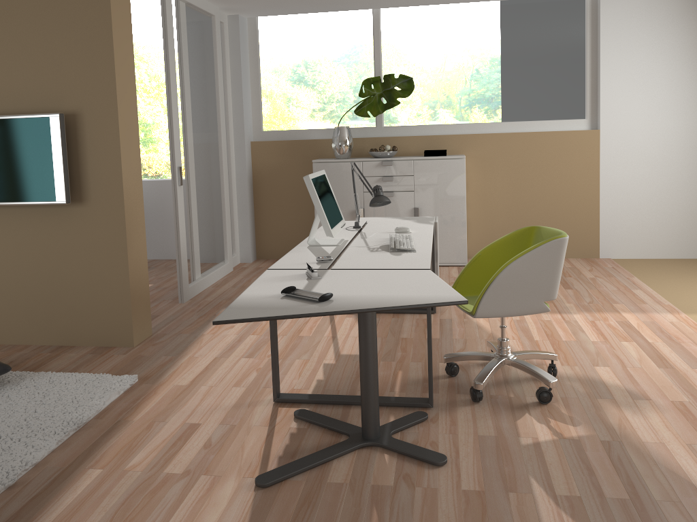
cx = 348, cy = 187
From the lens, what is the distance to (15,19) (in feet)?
12.6

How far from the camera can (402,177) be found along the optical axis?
19.5ft

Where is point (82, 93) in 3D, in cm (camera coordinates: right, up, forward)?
(-170, 60, 382)

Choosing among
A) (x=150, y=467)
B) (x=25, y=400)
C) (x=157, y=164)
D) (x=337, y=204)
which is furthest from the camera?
(x=157, y=164)

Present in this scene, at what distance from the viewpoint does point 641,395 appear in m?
2.98

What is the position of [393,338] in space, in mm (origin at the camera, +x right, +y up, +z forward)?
(293, -993, 3932)

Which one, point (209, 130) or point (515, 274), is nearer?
point (515, 274)

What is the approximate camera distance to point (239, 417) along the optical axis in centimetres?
289

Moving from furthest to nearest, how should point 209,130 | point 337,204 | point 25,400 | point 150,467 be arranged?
point 209,130
point 337,204
point 25,400
point 150,467

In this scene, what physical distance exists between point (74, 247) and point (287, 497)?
2.43m

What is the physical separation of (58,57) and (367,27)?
3.35 metres

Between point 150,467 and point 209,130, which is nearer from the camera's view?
point 150,467

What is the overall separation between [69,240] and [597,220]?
4.84 meters

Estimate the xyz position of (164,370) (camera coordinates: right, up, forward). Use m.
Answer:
(-1.08, -1.08, 3.52)

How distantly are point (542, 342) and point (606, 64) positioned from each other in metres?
3.33

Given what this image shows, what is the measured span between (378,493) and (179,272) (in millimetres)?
3110

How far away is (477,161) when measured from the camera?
6177 mm

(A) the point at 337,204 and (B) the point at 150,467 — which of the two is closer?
(B) the point at 150,467

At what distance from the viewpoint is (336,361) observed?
3.57 metres

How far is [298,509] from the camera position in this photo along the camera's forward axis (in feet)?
7.10

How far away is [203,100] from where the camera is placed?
18.0ft

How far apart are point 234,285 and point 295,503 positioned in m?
3.42

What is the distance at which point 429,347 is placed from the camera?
2.88 m
